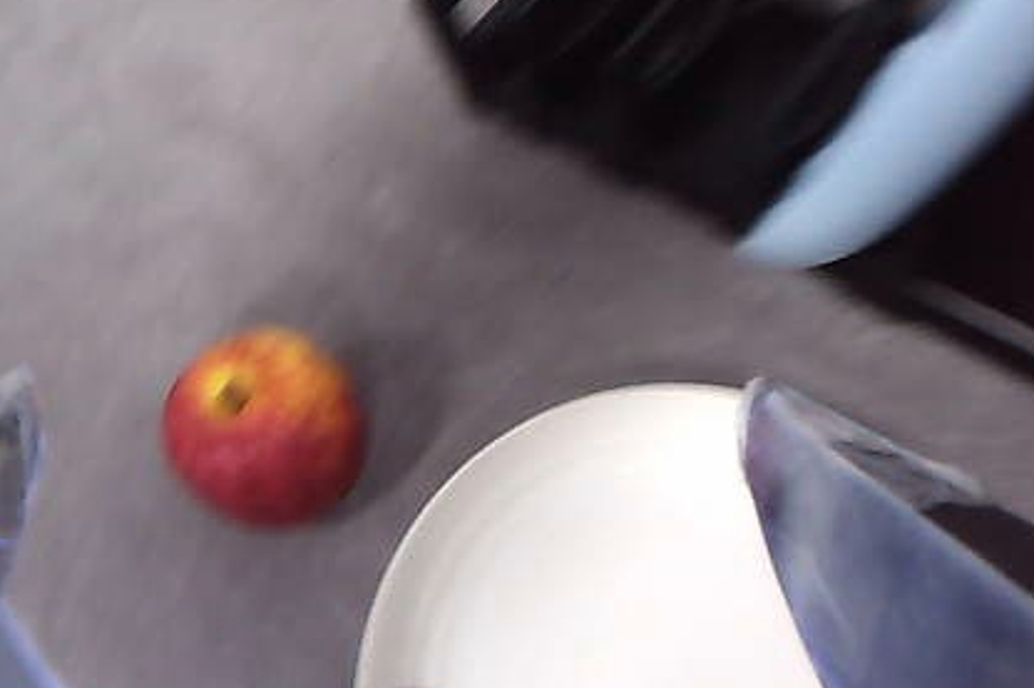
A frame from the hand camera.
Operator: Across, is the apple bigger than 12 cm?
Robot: No.
